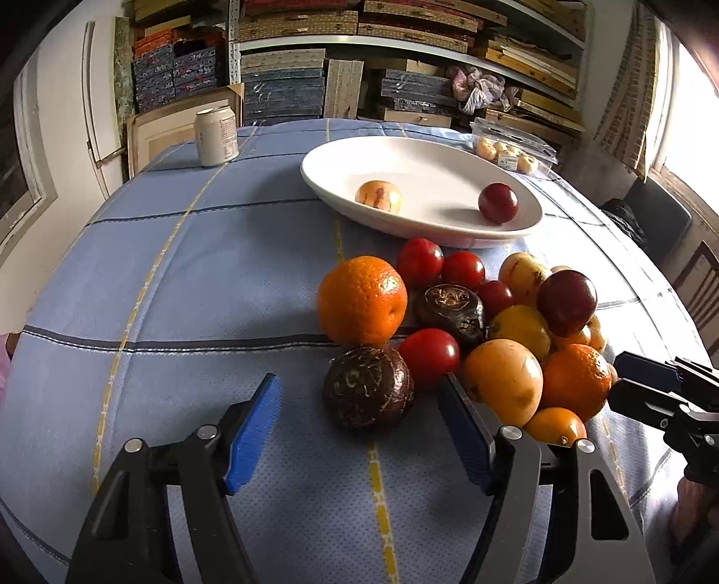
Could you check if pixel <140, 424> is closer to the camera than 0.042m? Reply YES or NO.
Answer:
NO
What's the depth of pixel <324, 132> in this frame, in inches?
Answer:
Approximately 18.1in.
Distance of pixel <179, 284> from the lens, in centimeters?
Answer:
Pixel <179, 284> sits about 17.4cm away.
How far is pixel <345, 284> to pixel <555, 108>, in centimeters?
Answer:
Roughly 175.7cm.
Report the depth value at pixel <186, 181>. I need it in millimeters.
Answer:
Maybe 294mm.
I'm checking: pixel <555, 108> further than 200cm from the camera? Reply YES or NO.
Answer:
NO
